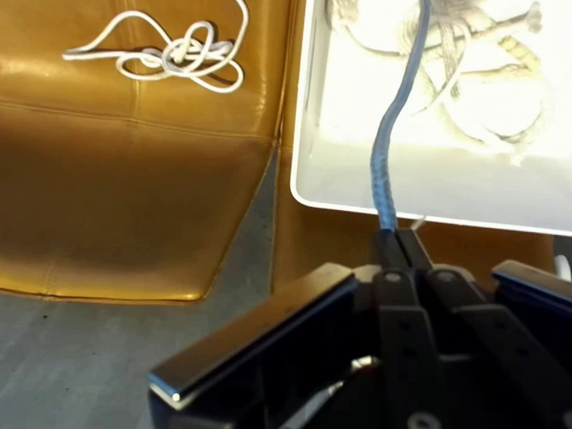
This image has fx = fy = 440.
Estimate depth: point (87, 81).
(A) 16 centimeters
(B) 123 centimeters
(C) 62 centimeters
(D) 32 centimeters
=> C
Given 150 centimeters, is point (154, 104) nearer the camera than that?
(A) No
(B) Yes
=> B
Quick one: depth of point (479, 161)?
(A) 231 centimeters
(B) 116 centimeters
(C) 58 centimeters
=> C
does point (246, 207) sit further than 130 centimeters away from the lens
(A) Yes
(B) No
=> B
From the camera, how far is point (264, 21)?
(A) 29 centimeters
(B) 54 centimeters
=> B
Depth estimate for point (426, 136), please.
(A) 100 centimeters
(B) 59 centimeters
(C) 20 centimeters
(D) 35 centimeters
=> B
